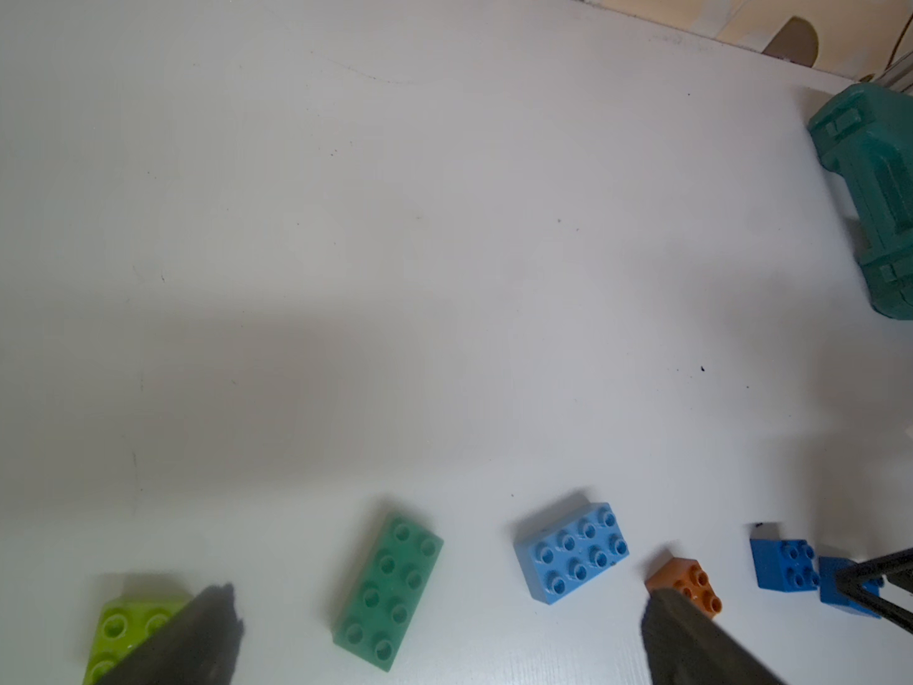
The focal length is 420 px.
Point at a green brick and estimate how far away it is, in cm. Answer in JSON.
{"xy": [374, 621], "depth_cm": 20.5}
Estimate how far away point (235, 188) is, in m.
0.27
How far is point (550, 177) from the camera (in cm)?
34.4
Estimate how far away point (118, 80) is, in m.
0.26
